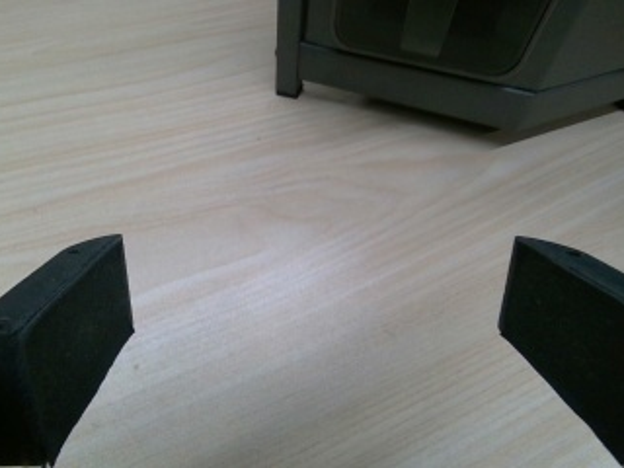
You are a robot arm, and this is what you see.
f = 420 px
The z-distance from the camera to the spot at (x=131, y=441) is 12.5 cm.
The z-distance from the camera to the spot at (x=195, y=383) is 14.2 cm.
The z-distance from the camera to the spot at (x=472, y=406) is 14.8 cm.
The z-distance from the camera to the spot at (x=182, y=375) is 14.3 cm.
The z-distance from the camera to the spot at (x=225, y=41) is 29.6 cm.
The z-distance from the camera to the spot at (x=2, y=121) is 21.4 cm.
